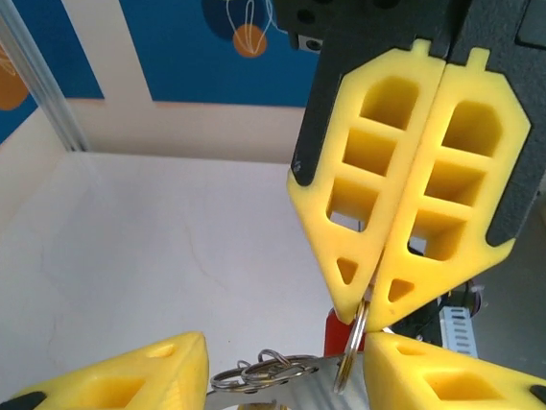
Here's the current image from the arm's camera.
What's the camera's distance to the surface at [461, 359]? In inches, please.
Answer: The depth is 2.8 in.
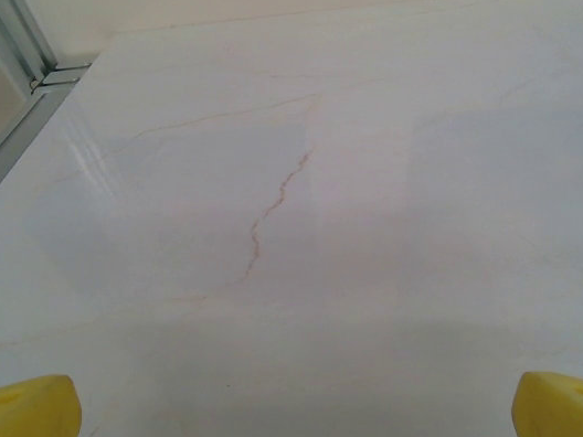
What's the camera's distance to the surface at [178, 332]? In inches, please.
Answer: The depth is 7.4 in.
